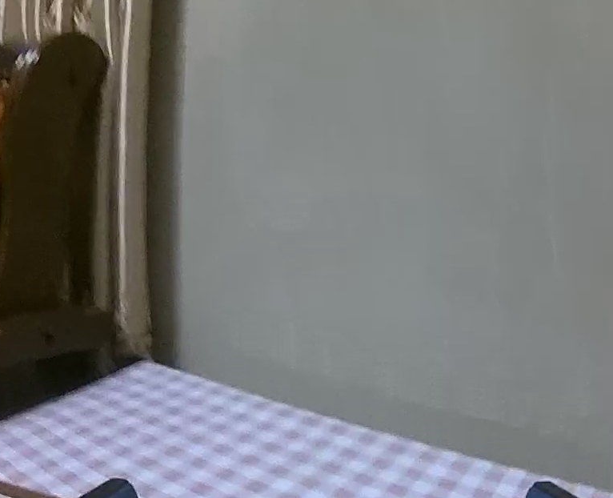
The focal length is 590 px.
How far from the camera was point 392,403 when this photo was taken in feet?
1.859

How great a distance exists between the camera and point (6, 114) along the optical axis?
0.617m

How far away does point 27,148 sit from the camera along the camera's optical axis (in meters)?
0.623

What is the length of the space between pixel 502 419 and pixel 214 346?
1.149 ft

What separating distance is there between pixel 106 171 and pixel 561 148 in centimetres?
50.8

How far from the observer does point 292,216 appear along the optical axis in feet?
2.024

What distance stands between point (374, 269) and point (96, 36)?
45.3cm

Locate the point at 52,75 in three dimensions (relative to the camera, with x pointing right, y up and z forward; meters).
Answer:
(-0.291, 0.208, 0.626)

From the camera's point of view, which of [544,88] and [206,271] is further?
[206,271]

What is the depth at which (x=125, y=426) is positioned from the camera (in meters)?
0.512

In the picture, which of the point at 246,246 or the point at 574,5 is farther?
the point at 246,246

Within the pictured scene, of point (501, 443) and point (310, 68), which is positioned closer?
point (501, 443)

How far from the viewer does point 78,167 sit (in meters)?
0.680

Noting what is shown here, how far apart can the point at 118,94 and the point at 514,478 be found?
588 mm

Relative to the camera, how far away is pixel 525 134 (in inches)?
18.60

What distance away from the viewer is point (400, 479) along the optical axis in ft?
1.431

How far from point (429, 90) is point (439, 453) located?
0.320 metres

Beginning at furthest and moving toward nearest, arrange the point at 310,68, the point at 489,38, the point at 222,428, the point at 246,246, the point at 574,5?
the point at 246,246 > the point at 310,68 > the point at 222,428 > the point at 489,38 > the point at 574,5

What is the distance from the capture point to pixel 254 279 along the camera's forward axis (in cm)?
65.3

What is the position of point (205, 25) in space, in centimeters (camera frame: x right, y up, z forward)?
(-12.0, 26.8, 66.7)

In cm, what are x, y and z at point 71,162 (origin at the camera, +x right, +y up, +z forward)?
(-27.9, 11.0, 67.1)

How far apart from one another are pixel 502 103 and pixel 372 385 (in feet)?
0.974

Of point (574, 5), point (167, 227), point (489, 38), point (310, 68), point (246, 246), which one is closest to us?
point (574, 5)
